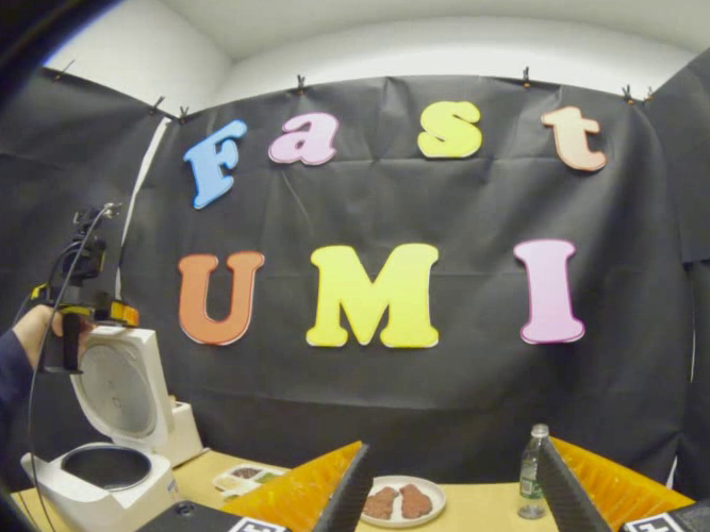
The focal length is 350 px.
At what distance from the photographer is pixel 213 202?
105.6cm

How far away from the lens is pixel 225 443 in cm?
85.4

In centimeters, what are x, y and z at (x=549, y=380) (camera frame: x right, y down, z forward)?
(46.8, 31.4, 69.3)

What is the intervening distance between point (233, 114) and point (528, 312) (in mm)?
1261

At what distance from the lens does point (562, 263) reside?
0.75m

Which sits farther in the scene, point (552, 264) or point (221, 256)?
point (221, 256)

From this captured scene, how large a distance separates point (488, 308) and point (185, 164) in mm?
1177

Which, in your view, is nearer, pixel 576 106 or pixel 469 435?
pixel 469 435

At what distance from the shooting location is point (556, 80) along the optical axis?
0.91 m

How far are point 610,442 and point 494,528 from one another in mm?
482

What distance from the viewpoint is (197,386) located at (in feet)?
2.98

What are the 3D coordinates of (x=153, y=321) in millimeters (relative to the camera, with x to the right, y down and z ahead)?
(-685, 168, 982)

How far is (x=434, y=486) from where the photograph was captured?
21.76 inches

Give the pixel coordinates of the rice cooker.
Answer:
[110, 454]

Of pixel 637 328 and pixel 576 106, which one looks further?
pixel 576 106

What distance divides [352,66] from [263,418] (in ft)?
4.45

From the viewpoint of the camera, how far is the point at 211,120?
1.14 m

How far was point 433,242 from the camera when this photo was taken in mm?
878
